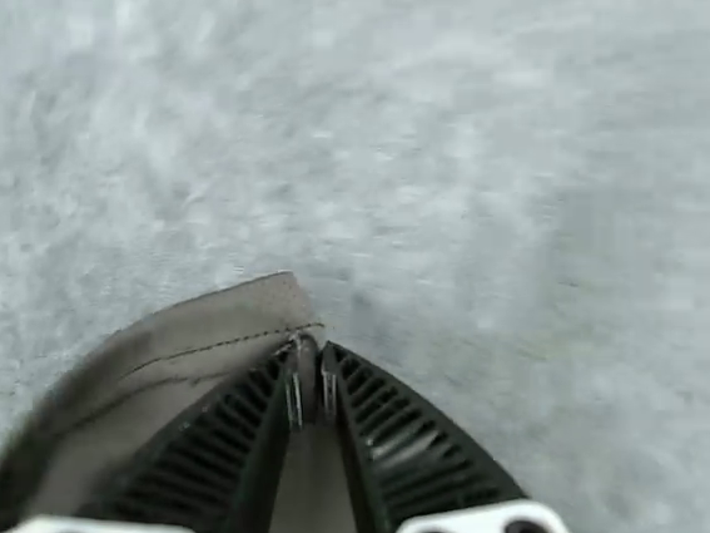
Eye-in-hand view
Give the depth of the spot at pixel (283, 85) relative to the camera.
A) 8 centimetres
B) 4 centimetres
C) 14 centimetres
C
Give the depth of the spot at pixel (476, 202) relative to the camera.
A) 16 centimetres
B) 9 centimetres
A
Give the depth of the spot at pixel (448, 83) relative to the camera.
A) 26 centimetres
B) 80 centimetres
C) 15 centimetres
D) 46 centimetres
C
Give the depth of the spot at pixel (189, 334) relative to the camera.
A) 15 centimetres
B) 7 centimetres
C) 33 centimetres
A
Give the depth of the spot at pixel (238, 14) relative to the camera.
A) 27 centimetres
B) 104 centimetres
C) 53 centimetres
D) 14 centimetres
D
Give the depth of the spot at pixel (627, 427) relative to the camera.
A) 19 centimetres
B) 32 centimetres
A
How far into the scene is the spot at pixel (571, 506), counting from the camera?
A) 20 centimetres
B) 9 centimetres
A
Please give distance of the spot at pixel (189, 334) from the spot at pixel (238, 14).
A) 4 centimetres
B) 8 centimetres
B
